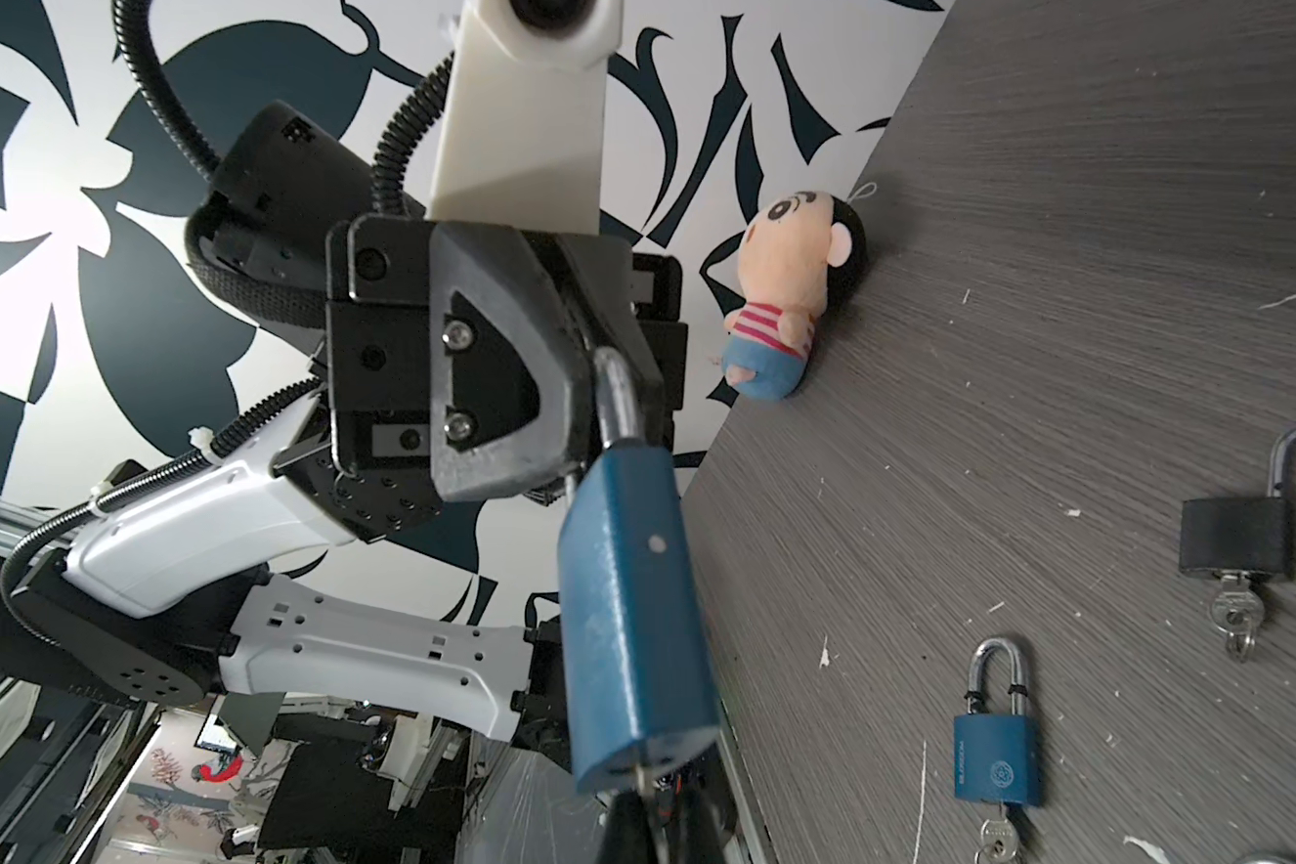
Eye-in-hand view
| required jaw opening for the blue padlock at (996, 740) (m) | 0.034 |
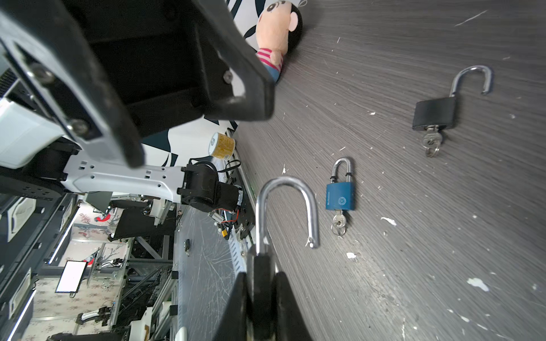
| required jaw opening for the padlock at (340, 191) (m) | 0.030 |
